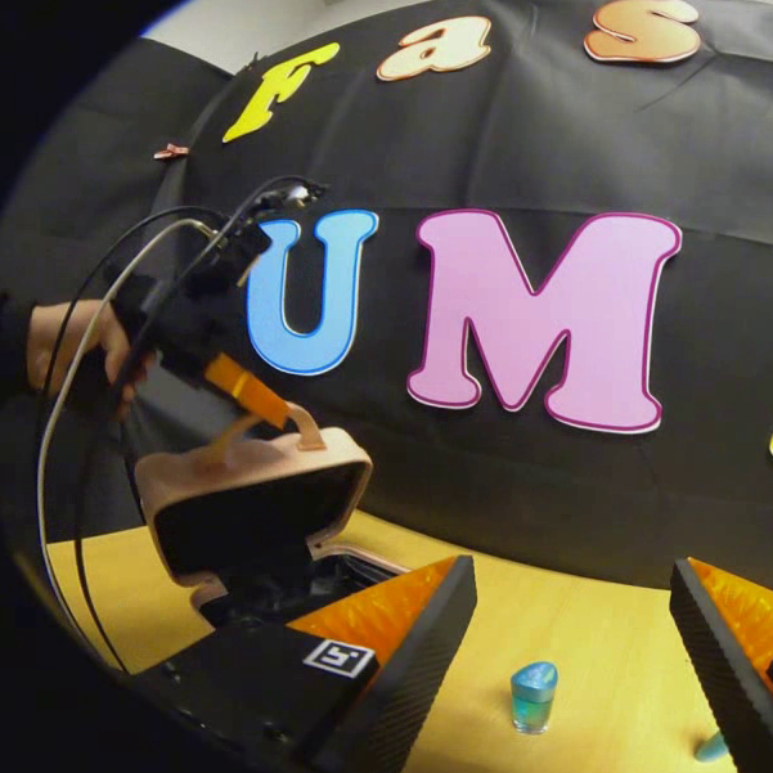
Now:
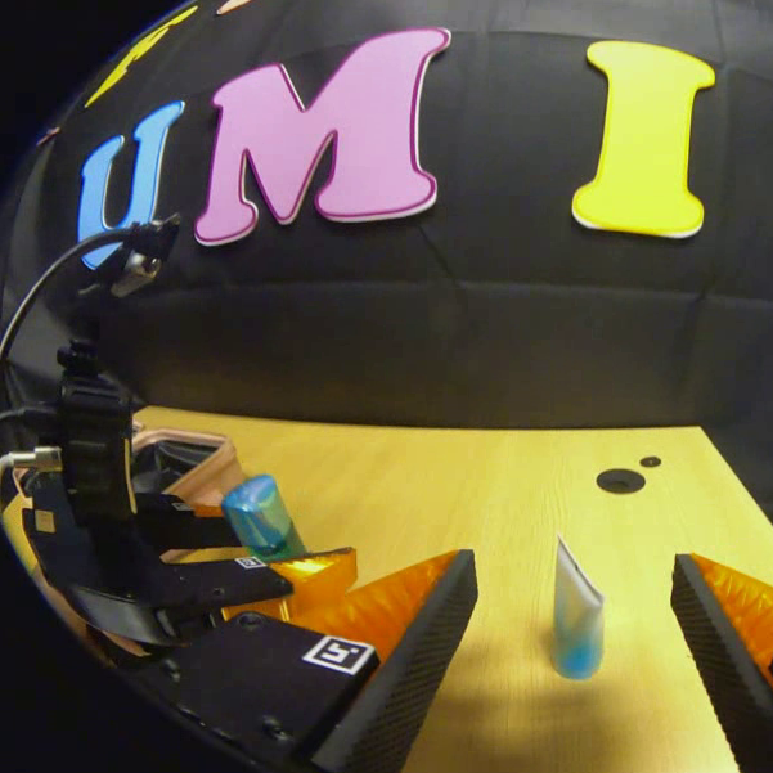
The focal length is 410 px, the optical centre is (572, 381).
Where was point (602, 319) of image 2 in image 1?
[772, 525]
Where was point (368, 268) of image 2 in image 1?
[586, 463]
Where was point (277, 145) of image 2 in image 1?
[504, 326]
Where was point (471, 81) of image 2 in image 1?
[695, 293]
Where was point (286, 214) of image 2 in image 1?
[513, 403]
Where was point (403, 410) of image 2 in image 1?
[584, 567]
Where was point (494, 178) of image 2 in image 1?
[713, 407]
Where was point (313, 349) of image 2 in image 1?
[515, 510]
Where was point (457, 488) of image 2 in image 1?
[629, 645]
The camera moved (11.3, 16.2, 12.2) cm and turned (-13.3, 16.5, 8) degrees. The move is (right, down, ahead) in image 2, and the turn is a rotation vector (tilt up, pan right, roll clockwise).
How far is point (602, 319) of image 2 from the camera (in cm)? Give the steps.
Match in image 1: (772, 525)
Lens distortion: too large to triangulate
Estimated depth ≈ 50.3 cm
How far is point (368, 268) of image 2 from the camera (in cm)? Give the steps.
Match in image 1: (586, 463)
Lens distortion: too large to triangulate
Estimated depth ≈ 43.5 cm
